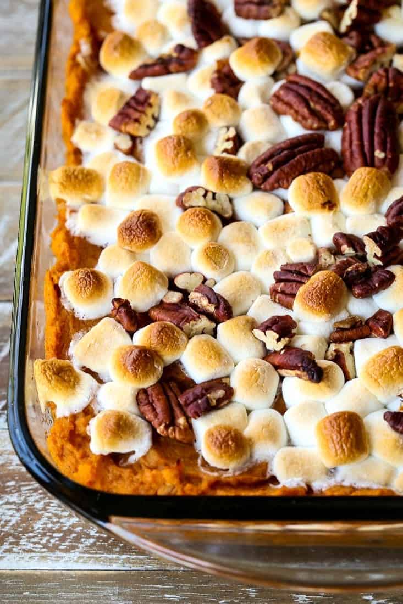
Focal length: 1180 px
[request] What length does the pecan half @ [292, 161] have? [centimeters]
[reply] 3.1 cm
[request] Confirm or deny: the toasted mini marshmallow @ [63, 386] is wider than 3 cm.
[reply] nope
[request] What is the depth value of the toasted mini marshmallow @ [63, 386]? [centimeters]
[reply] 37.7 cm
[request] what depth is the pecan half @ [292, 161] at
[centimeters]
[reply] 41.1 cm
